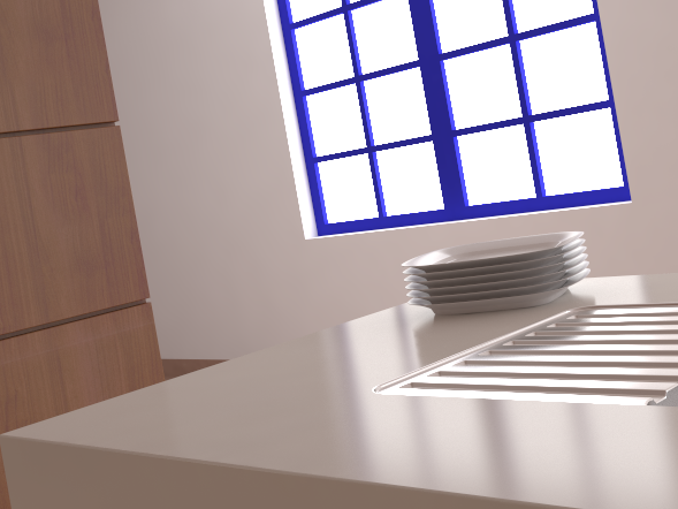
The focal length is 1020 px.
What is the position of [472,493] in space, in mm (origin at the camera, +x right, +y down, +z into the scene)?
(81, 146, 646)

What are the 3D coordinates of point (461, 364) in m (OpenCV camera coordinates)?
(0.12, 0.11, 1.07)

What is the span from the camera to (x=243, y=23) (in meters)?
5.10

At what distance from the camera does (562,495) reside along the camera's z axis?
2.03 feet

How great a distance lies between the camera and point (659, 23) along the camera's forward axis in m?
3.71

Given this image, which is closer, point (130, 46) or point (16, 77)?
point (16, 77)

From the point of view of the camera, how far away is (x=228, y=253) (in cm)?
548

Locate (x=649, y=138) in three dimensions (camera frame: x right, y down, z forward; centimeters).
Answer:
(112, -42, 381)

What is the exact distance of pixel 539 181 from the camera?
4.25 meters

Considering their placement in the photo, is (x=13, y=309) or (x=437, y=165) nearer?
(x=13, y=309)

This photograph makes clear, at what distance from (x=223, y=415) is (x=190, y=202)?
186 inches

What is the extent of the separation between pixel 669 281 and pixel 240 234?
13.6 feet

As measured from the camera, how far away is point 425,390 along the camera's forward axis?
962mm

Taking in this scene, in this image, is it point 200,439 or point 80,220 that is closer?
point 200,439

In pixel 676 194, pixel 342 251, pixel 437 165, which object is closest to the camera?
pixel 676 194

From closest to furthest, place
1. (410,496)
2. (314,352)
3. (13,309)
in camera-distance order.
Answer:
1. (410,496)
2. (314,352)
3. (13,309)

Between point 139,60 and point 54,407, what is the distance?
13.0ft

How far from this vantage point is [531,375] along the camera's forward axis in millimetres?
967

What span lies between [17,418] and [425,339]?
110 cm

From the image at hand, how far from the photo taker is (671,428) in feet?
2.35

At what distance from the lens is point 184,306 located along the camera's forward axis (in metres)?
5.81

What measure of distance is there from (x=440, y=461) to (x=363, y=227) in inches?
166

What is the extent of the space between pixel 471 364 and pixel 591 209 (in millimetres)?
3078
